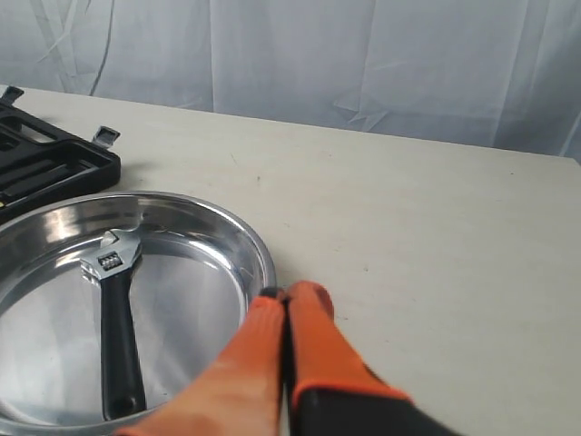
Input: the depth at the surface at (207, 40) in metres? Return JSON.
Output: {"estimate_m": 0.702}
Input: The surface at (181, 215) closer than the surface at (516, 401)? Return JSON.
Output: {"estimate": false}
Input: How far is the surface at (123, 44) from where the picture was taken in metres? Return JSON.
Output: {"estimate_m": 0.722}
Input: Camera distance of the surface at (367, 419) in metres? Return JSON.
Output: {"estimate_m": 0.063}
